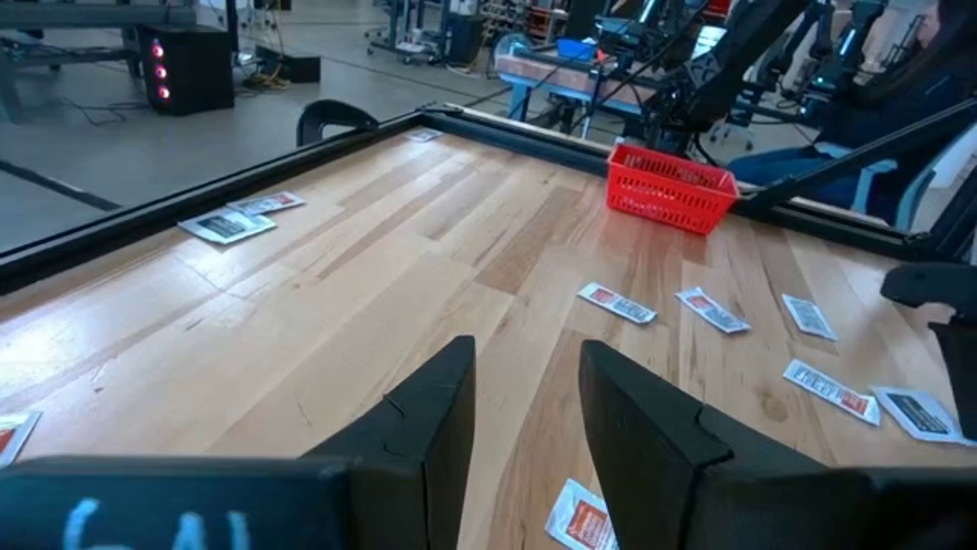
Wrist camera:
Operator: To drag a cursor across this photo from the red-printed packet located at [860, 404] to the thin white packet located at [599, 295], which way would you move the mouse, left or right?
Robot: Left.
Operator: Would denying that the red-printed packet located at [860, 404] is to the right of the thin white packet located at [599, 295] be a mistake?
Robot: Yes.
